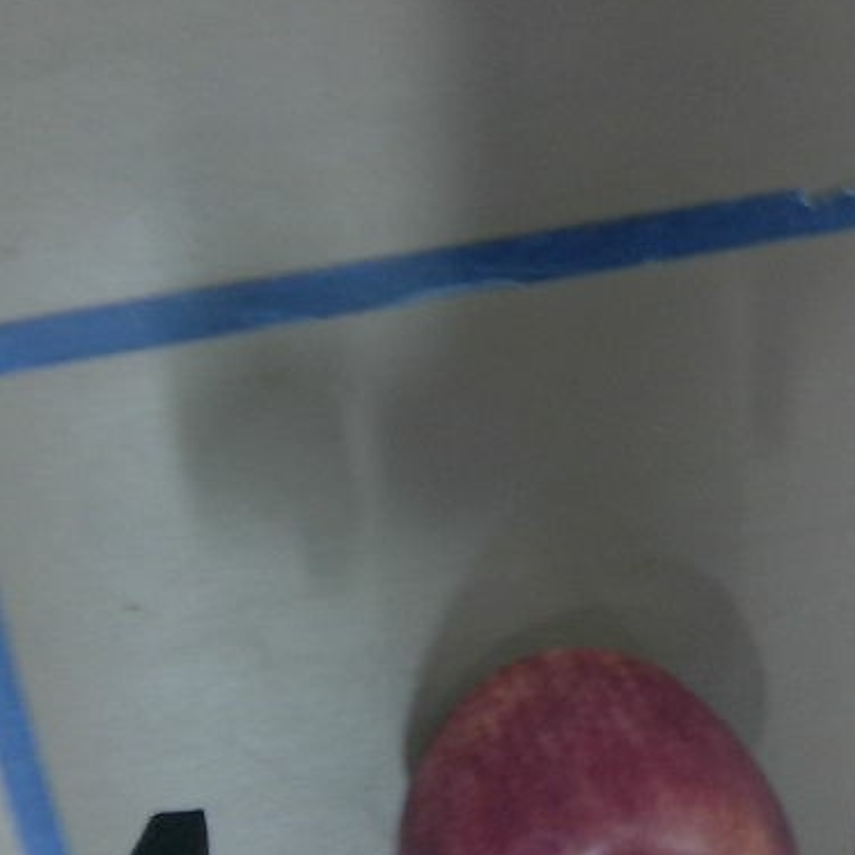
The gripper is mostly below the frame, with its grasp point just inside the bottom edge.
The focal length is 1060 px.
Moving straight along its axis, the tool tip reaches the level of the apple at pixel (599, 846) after 0.010 m.
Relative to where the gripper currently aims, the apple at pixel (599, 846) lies 0.012 m right and 0.008 m down.
